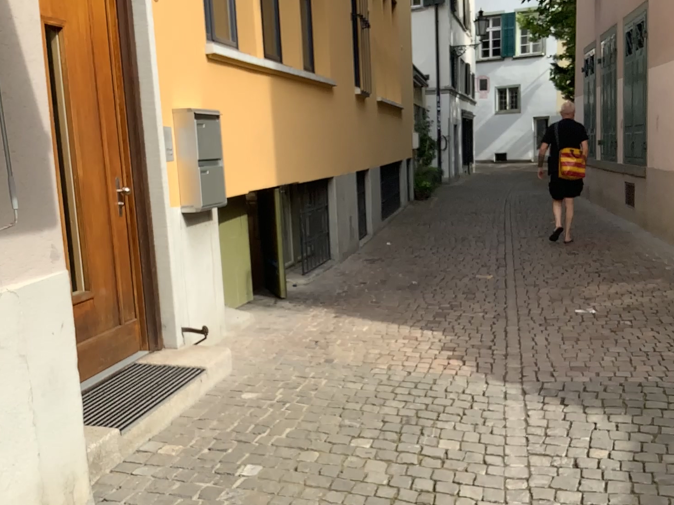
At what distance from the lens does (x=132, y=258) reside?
4.43m

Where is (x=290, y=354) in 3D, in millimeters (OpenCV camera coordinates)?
(-314, 685, 4911)

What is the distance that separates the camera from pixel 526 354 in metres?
4.91

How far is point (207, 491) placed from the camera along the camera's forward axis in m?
3.08

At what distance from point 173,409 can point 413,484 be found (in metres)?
1.38

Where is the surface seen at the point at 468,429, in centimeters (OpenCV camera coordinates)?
(67, 91, 374)

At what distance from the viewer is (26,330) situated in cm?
250

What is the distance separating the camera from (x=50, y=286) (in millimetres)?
2581

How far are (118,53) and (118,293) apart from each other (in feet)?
4.61

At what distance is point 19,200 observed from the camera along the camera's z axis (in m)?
2.50

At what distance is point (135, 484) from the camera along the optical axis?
3.11m

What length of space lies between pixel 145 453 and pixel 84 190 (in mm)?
1505

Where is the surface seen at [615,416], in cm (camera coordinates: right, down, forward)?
(145, 86, 380)

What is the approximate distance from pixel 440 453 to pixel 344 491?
589 mm

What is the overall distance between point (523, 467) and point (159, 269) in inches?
98.3

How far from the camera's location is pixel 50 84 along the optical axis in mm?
3751

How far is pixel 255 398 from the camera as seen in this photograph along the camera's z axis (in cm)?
412
